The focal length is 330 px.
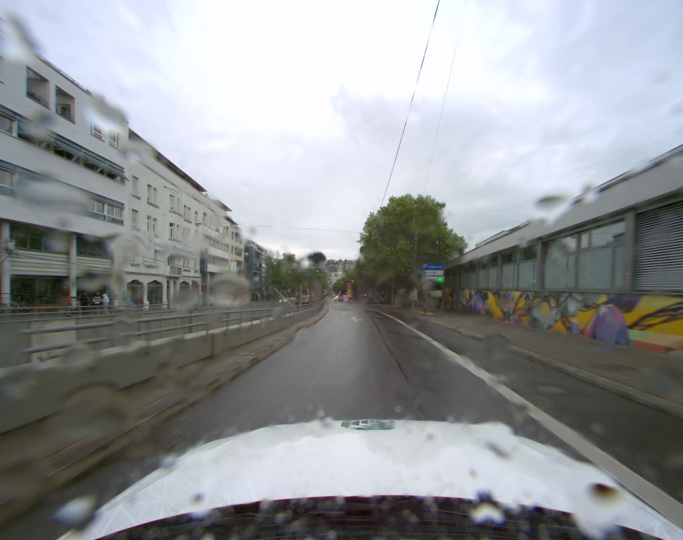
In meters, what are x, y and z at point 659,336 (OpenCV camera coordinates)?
(8.57, 1.75, 8.18)

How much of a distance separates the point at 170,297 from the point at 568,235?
4318cm

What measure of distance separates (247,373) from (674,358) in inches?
385

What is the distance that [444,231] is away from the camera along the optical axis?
32.9m

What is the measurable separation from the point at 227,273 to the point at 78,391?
220 feet

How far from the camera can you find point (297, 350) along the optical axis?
31.3 feet

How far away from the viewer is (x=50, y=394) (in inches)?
156

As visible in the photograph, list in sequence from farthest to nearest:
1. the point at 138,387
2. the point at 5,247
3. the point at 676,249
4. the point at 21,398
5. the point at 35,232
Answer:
the point at 35,232 > the point at 5,247 > the point at 676,249 > the point at 138,387 > the point at 21,398

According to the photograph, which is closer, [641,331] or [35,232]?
[641,331]

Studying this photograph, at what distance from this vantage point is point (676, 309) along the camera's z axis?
302 inches

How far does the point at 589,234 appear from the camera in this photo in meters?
12.1

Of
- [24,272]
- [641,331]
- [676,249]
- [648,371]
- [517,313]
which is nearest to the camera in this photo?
[648,371]

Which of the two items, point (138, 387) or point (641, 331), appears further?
point (641, 331)

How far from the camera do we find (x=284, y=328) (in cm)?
1492

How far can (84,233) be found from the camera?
2850cm

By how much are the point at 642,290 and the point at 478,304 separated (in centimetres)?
1819

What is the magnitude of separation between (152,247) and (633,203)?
39.9 m

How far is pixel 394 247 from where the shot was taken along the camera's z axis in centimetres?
3551

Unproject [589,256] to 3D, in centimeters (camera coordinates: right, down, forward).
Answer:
(955, -49, 1206)

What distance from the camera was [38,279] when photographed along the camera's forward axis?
26.4m

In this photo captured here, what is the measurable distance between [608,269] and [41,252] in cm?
3464

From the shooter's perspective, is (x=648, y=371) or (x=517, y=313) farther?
(x=517, y=313)

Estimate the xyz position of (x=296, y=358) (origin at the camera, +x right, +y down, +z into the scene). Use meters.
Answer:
(-1.13, 2.25, 8.39)
